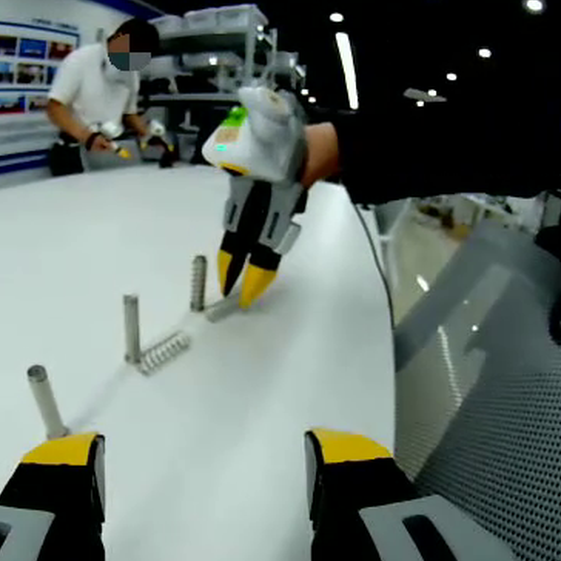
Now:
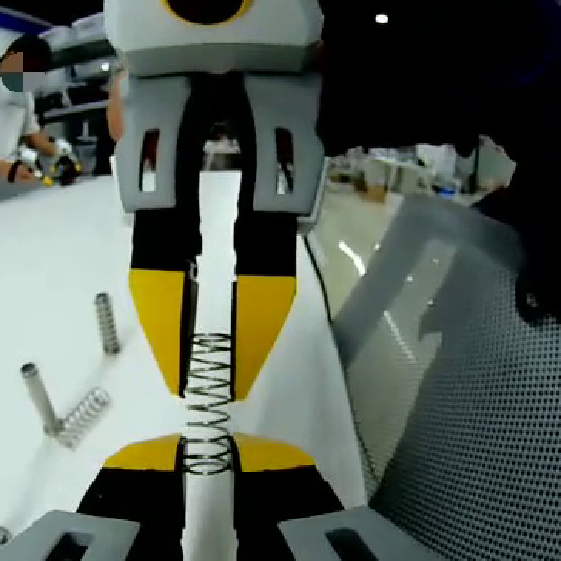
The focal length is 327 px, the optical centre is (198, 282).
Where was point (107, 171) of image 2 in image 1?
[204, 162]
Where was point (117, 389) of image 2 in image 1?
[197, 337]
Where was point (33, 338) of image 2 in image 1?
[126, 283]
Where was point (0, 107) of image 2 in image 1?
[107, 83]
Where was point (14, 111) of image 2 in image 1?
[120, 89]
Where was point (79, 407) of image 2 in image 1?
[161, 345]
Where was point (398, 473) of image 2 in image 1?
[421, 468]
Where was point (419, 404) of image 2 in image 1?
[454, 409]
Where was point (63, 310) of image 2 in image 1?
[156, 270]
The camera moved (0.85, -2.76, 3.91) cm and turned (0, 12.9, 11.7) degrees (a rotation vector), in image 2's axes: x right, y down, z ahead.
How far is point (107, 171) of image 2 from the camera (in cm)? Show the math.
In image 1: (204, 162)
Lens distortion: too large to triangulate
Estimated depth ≈ 216.7 cm
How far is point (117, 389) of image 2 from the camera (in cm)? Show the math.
In image 1: (197, 337)
Lens distortion: too large to triangulate
Estimated depth ≈ 24.4 cm
